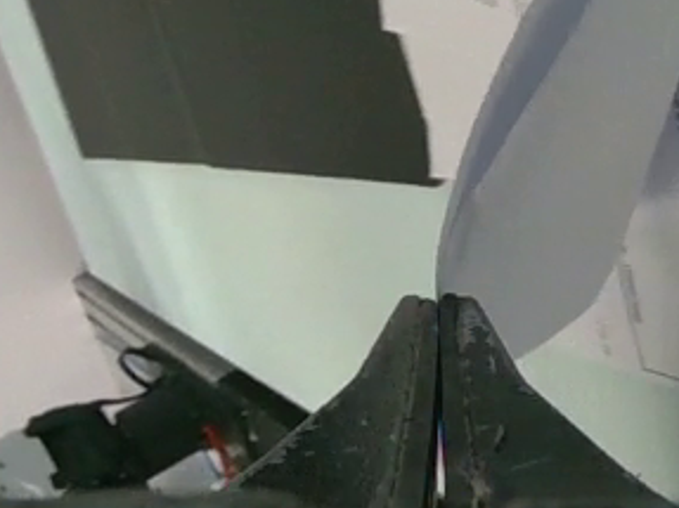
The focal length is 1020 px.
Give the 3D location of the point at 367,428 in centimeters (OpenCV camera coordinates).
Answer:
(0.3, 1.6, 9.3)

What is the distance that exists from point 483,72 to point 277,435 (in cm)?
44.4

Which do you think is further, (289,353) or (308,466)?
(289,353)

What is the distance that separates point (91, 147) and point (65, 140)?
0.07m

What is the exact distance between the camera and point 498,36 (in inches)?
13.29

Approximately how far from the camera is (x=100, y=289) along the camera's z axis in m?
1.04

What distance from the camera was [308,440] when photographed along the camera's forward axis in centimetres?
9.3

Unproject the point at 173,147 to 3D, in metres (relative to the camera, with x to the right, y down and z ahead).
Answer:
(-0.105, -0.069, 0.665)

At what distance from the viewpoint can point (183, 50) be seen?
581mm

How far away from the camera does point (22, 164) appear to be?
1076 mm

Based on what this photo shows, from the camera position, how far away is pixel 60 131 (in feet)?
2.96

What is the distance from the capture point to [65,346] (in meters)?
1.15

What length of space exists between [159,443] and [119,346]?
0.765 feet

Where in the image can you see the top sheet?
(618,1)

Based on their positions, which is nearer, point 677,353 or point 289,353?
point 677,353

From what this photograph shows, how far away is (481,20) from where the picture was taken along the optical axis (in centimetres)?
34.2

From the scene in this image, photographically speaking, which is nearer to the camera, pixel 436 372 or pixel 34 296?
pixel 436 372

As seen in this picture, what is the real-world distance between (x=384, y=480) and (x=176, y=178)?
625mm
